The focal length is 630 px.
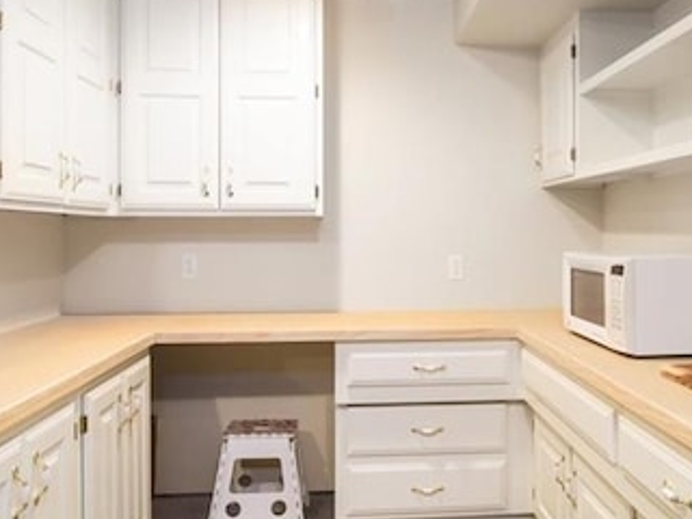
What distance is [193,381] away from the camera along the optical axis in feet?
10.3

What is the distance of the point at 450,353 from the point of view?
250 cm

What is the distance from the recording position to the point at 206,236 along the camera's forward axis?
10.3 feet

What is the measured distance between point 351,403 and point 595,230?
1.53 metres

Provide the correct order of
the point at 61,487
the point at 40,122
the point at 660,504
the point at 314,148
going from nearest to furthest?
the point at 660,504, the point at 61,487, the point at 40,122, the point at 314,148

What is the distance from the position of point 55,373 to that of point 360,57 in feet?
6.61

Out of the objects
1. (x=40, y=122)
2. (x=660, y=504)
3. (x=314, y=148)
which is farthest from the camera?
(x=314, y=148)

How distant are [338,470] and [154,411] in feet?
3.53

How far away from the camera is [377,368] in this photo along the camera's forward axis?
251 cm

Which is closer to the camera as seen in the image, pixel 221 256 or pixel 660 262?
pixel 660 262

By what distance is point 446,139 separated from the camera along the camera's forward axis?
3091 millimetres

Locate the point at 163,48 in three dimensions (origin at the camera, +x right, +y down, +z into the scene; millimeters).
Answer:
(-769, -908, 2755)

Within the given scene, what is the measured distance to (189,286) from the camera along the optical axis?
10.3ft

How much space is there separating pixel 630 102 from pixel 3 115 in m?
2.27

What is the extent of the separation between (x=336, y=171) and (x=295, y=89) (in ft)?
1.63

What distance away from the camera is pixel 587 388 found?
5.81 ft

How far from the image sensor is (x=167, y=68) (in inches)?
109

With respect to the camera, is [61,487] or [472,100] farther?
[472,100]

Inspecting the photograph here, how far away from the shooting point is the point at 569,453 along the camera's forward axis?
2.04m

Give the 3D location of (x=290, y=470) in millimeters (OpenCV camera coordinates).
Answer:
(-218, 885, 2710)

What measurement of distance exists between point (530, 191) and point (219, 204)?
1.51 m

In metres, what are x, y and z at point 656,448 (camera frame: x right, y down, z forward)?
(0.69, 0.42, 1.35)
